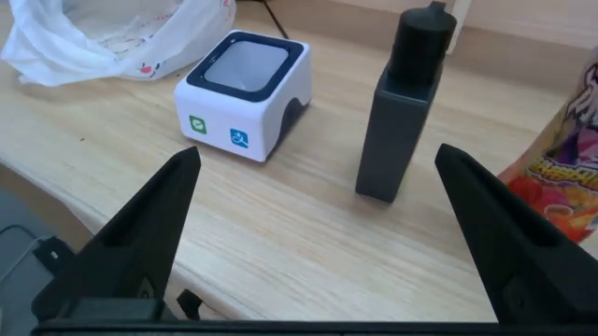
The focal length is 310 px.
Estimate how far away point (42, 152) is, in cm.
31.9
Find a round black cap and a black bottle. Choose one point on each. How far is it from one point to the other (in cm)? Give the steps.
Round black cap: pixel (426, 23), depth ≈ 17.3 cm
Black bottle: pixel (409, 78), depth ≈ 19.1 cm
Difference in the image plane ≈ 2.6 cm
Depth difference = 19.1 - 17.3 = 1.8 cm
Straight-line distance = √(difference in the image plane² + depth difference²) = √(2.6² + 1.8²) = 3.2 cm
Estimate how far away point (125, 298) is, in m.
0.068
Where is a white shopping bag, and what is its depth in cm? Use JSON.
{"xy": [79, 40], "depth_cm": 43.8}
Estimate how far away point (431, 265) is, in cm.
22.8
